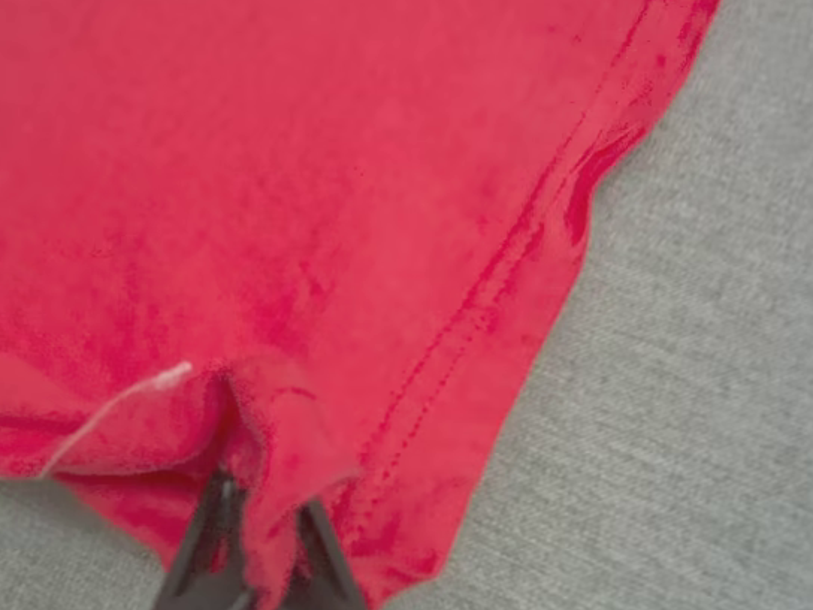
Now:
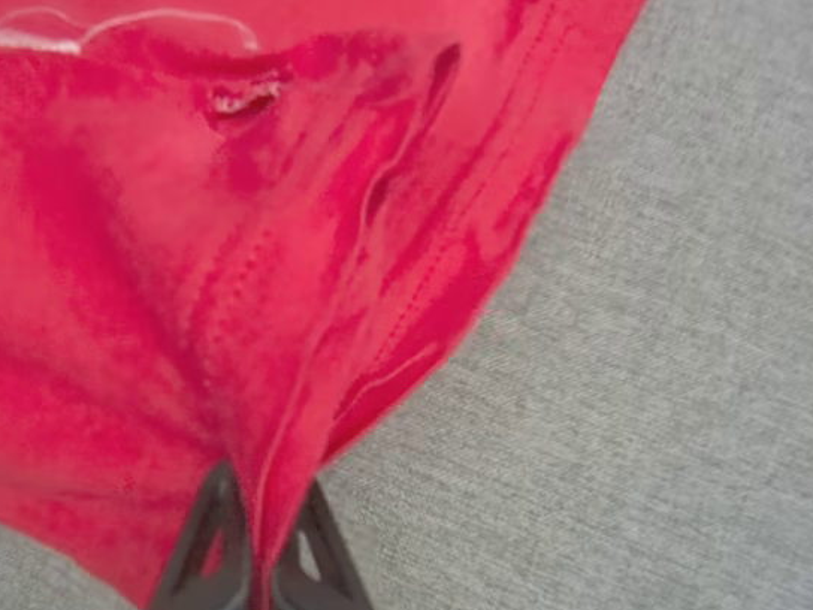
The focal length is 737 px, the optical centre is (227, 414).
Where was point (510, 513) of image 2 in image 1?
[723, 497]
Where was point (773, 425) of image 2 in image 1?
out of view
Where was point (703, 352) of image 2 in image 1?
out of view
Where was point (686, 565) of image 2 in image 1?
out of view
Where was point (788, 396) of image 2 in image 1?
out of view
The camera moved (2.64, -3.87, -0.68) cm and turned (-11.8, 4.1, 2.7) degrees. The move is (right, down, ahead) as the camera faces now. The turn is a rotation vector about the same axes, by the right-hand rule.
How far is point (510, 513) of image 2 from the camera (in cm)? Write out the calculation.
In image 1: (723, 497)
Lens distortion: small
With the camera's turn undone = (723, 497) rotated by (11.8, -4.1, -2.7) degrees = (650, 323)
Disparity in y = 323 - 513 = -190 px
Pixels from centre = 323 - 414 = -91 px
Depth = (focal length × move down - pixels from centre × move ahead) / disparity = (737 × (-3.87) - (-91) × (-0.68)) / (-190) = (-2852.19 - 61.88) / (-190) = -2914.07 / (-190) = 15.3 cm
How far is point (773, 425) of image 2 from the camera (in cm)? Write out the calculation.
In image 1: out of view, so can't triangulate
Depth by eye ≈ 15.1 cm
